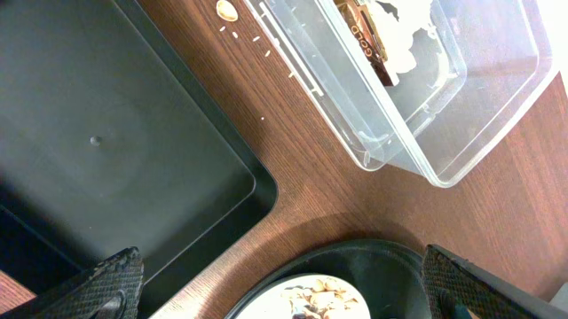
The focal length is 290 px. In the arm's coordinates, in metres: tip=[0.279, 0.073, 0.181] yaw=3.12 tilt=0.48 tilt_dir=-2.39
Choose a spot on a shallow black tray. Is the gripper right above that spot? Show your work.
Shallow black tray: at (133, 171)
Spot straight below the gripper: (212, 170)
Gap right in the picture ≈ -0.067 m
Gap up in the picture ≈ 0.002 m
Picture right, in the arm's axes = (cos(yaw), sin(yaw)) = (cos(3.12), sin(3.12)) = (-1.000, 0.022)
Picture up, in the arm's axes = (-sin(yaw), cos(yaw)) = (-0.022, -1.000)
Move = gap right · picture right + gap up · picture up = -0.067 · (-1.000, 0.022) + 0.002 · (-0.022, -1.000) = (0.067, -0.003) m
New position = tip + move = (0.279, 0.073) + (0.067, -0.003) = (0.346, 0.070) m
Distance to move = √(0.067² + (-0.003)²) = 0.067 m
Lined up (within 0.02 m)? 0.067 ≥ 0.02, so no
